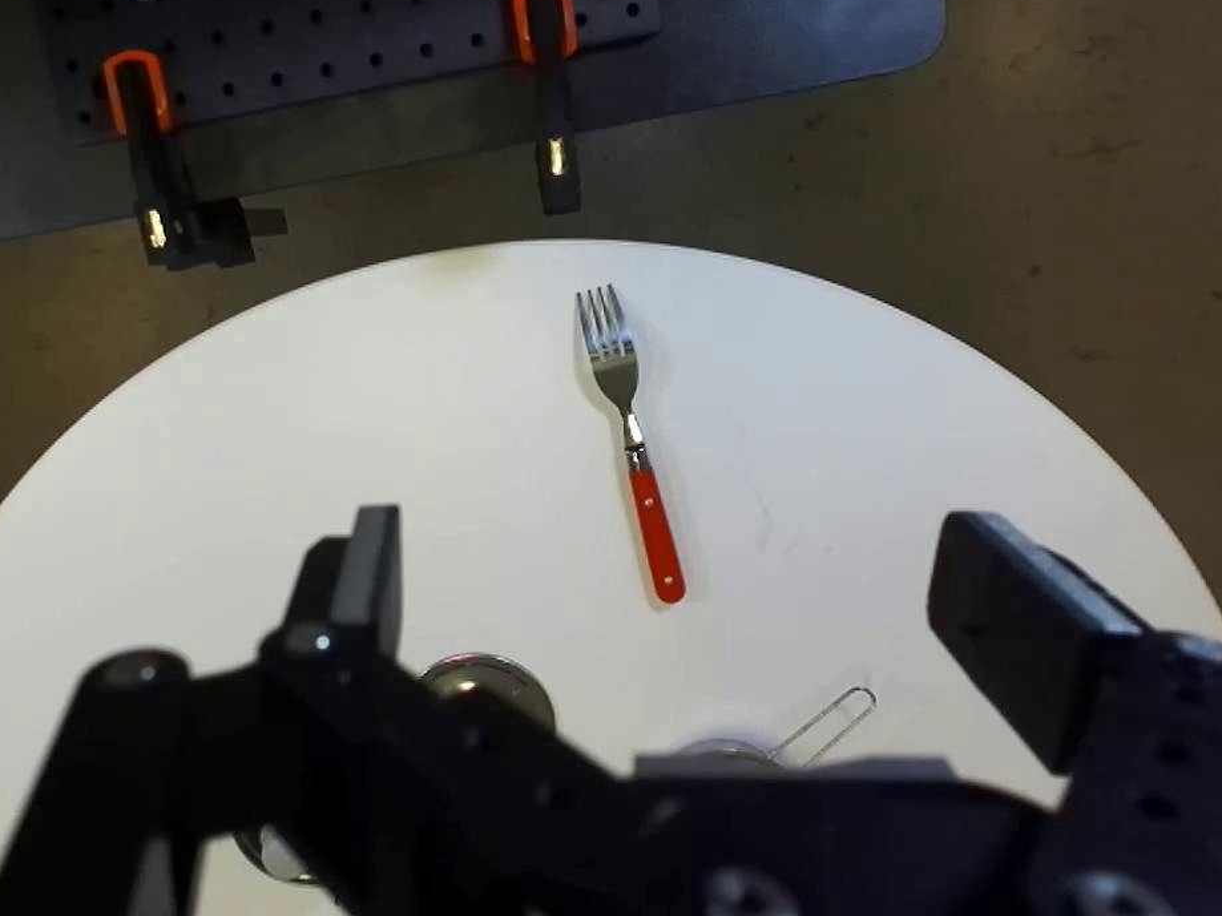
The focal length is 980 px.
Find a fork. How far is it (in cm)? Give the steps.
Position in the image: (612, 352)
Edges: (593, 288), (681, 598)
Apparent size = √((681 − 593)² + (598 − 288)²) = 322 px
True size ≈ 19.1 cm
Distance from the camera = focal length × true size / apparent size = 980 × 19.1 / 322 = 58.1 cm
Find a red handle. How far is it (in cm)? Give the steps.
Position in the image: (653, 515)
Edges: (640, 470), (673, 602)
Apparent size = √((673 − 640)² + (602 − 470)²) = 136 px
True size ≈ 8.4 cm
Distance from the camera = focal length × true size / apparent size = 980 × 8.4 / 136 = 60.5 cm
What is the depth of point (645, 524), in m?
0.574
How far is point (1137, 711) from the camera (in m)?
0.099
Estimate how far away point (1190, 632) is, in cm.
58.0
